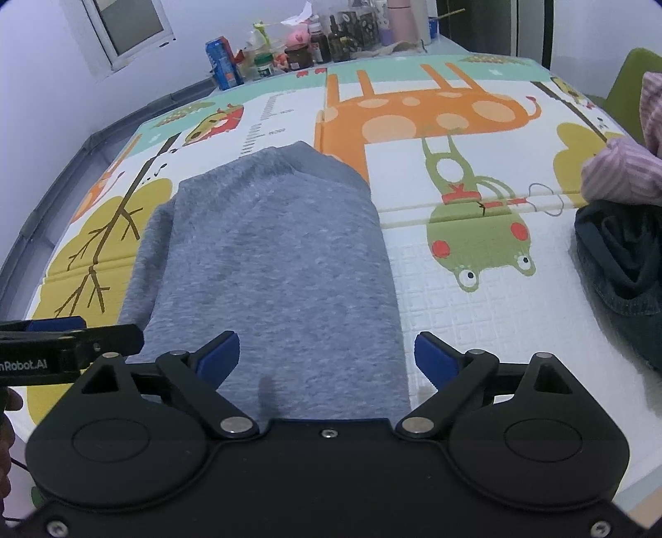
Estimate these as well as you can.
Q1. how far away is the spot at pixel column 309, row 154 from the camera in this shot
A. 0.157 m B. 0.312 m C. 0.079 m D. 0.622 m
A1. B.

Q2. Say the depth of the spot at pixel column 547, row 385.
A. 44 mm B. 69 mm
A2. B.

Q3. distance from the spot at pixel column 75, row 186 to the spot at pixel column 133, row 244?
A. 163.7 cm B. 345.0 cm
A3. A.

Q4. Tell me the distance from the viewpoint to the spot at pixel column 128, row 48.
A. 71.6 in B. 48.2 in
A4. B.

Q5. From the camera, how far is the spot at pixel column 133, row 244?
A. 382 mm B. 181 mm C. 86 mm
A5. A.

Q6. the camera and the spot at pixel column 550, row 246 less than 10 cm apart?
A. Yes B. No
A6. B.

